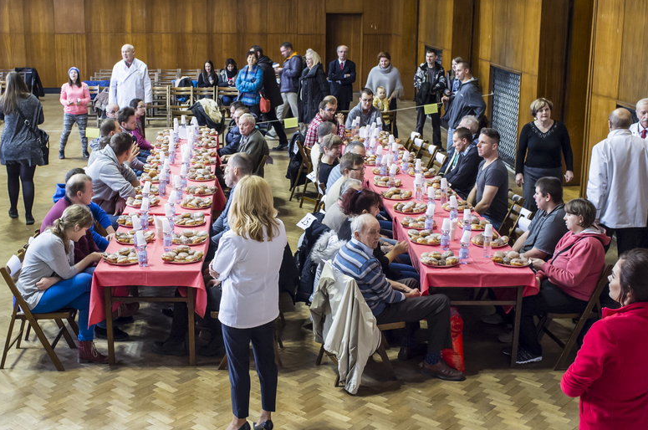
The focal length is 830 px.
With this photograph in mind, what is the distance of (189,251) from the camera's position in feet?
20.8

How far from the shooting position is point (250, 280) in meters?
4.86

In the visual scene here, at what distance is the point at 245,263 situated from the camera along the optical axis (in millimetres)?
4825

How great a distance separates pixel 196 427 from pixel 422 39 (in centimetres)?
1533

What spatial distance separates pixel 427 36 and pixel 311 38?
149 inches

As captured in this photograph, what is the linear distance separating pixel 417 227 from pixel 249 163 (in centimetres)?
153

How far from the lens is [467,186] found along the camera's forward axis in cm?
880

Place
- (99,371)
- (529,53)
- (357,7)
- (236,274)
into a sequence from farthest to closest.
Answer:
(357,7) → (529,53) → (99,371) → (236,274)

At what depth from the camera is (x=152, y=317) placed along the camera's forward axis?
23.8ft

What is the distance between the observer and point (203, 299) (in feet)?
20.1

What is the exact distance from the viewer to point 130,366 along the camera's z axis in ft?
20.7

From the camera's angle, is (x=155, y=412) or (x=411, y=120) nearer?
(x=155, y=412)

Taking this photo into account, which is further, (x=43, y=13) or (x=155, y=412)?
(x=43, y=13)

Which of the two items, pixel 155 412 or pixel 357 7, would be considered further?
pixel 357 7

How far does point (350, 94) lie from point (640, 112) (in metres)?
8.42

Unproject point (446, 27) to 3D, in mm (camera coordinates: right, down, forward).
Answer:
(2477, -3808, 16842)

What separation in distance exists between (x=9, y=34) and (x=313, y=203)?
13333 millimetres

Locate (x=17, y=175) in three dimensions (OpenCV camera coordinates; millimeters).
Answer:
(-3681, -478, 10005)

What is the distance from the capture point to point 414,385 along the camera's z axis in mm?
6037

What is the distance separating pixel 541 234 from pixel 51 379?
3.88 m

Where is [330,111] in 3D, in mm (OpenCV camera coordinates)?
(85, -1304, 10486)

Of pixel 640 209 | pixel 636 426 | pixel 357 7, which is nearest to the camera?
pixel 636 426

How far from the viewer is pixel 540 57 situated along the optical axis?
453 inches
